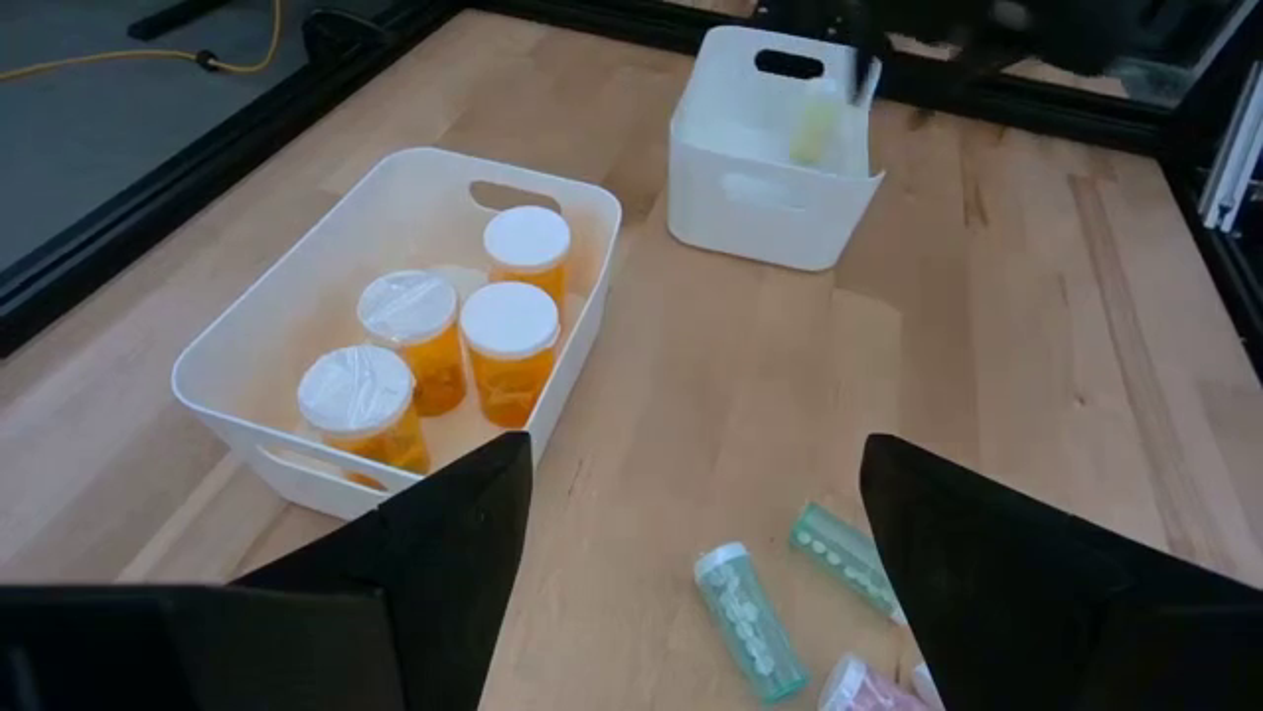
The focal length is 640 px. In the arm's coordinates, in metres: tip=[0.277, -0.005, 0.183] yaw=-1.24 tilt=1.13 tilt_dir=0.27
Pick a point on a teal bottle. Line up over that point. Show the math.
Teal bottle: at (748, 613)
Spot straight below the gripper: below the image
Error right in the image ≈ 0.062 m
Error up in the image ≈ 0.053 m
Image right, in the arm's axes = (cos(yaw), sin(yaw)) = (cos(-1.24), sin(-1.24)) = (0.325, -0.946)
Image up, in the arm's axes = (-sin(yaw), cos(yaw)) = (0.946, 0.325)
Move = error right × image right + error up × image up = 0.062 × (0.325, -0.946) + 0.053 × (0.946, 0.325) = (0.070, -0.041) m
Target = tip + move = (0.277, -0.005) + (0.070, -0.041) = (0.347, -0.046) m
Length of the move = √(0.070² + (-0.041)²) = 0.081 m
Already lined up (within 0.02 m)? 0.081 ≥ 0.02, so no
